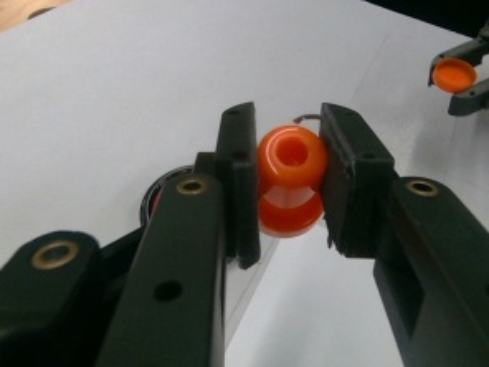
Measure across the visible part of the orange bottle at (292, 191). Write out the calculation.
Physical size ≈ 3.2 cm
Edge pixels: (292, 126), (292, 235)
Apparent size = 235 - 126 = 109 px
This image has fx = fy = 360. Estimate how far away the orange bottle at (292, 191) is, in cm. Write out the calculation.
Distance = focal length × physical size / apparent size = 360 × 3.2 / 109 = 10.6 cm
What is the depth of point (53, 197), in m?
0.217
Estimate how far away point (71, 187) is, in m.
0.224
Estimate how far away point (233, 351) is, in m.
0.178
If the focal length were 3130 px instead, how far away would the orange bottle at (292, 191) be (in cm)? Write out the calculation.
Distance = focal length × physical size / apparent size = 3130 × 3.2 / 109 = 91.9 cm
